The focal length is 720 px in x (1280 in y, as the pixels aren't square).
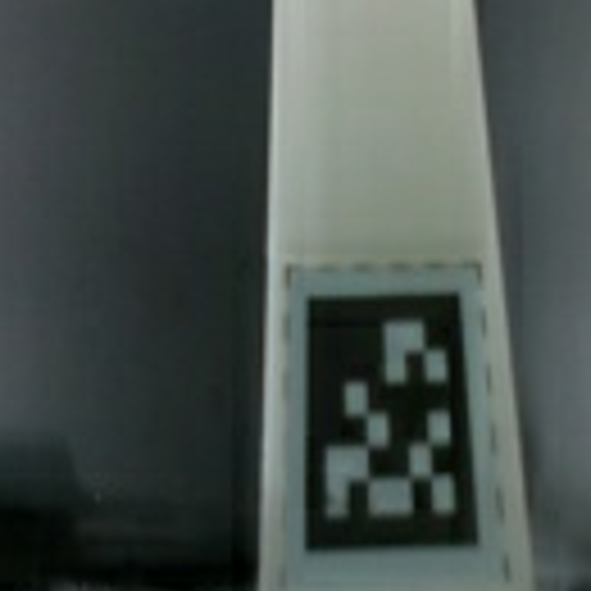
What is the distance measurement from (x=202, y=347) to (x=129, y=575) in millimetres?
163

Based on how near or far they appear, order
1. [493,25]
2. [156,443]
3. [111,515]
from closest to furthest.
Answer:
[493,25] < [156,443] < [111,515]

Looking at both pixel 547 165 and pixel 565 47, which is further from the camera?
pixel 547 165

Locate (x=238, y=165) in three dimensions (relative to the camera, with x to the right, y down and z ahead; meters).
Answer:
(-0.023, -0.030, 0.301)

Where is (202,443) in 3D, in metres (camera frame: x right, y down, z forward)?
(-0.053, 0.048, 0.414)

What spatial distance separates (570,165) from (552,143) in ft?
0.043

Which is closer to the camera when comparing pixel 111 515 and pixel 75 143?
pixel 75 143

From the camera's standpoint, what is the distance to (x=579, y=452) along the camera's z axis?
419mm

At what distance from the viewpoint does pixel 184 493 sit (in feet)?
1.454

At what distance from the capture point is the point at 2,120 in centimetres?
29.0

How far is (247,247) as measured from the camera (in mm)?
327

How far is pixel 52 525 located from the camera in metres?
0.461

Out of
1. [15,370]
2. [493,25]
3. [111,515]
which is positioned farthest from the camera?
[111,515]

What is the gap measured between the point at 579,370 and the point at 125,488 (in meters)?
0.265

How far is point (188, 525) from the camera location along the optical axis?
46.5 cm

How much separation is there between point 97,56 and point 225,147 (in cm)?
5.2

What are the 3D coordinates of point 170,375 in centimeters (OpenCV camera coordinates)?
(-6.5, 2.3, 37.9)

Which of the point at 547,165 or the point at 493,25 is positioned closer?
the point at 493,25

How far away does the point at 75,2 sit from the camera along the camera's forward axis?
0.262 metres

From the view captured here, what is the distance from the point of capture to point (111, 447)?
1.363ft

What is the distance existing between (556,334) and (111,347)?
22.5 centimetres

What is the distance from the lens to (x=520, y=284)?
1.114ft

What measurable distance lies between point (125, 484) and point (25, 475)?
5.6 centimetres
